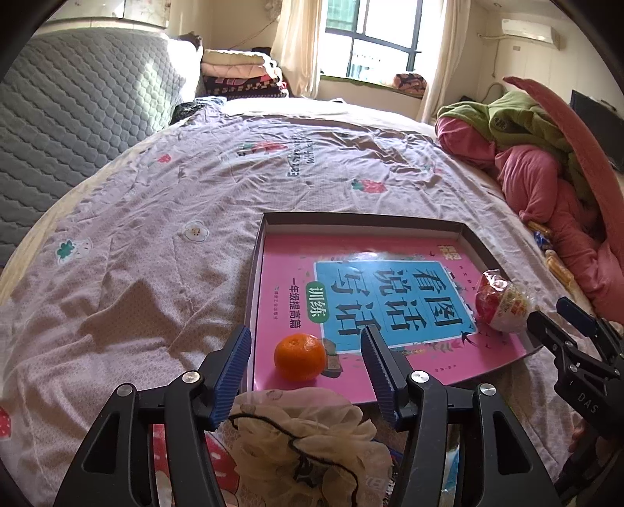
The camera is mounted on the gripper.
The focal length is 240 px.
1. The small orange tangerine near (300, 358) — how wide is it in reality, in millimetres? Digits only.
37
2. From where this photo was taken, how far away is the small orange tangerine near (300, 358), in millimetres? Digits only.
157
